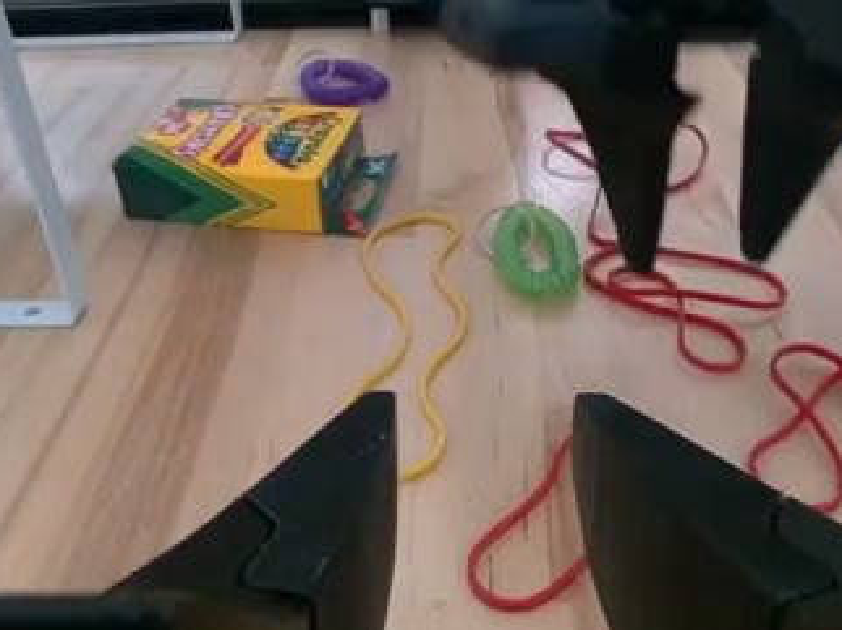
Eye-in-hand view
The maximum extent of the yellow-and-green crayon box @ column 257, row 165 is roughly 12.3 cm.
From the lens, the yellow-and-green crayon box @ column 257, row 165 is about 36.5 cm away.
